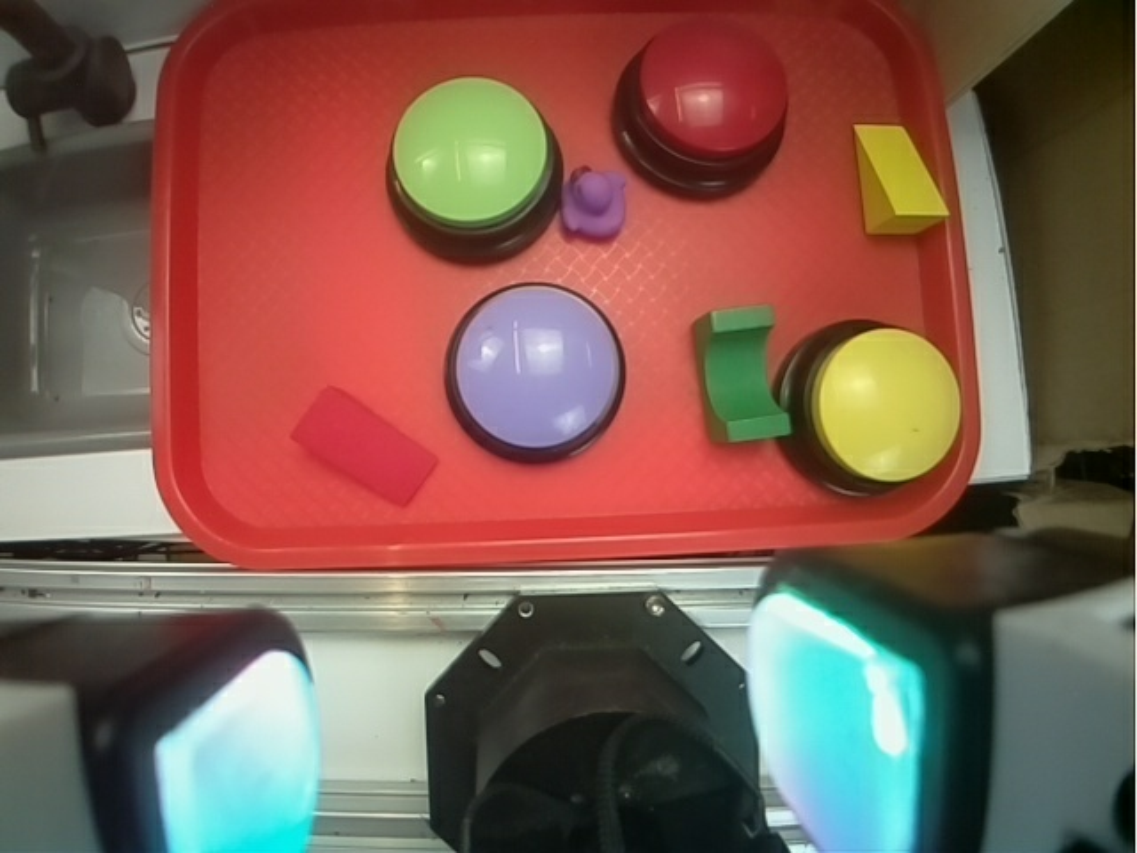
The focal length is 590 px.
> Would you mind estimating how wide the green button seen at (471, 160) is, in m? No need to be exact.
0.07
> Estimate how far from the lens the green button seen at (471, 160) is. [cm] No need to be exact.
25
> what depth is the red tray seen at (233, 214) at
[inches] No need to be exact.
11
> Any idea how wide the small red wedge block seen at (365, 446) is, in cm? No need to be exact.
3
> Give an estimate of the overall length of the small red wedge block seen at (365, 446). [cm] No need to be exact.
6
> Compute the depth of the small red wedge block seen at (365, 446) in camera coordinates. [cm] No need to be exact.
27
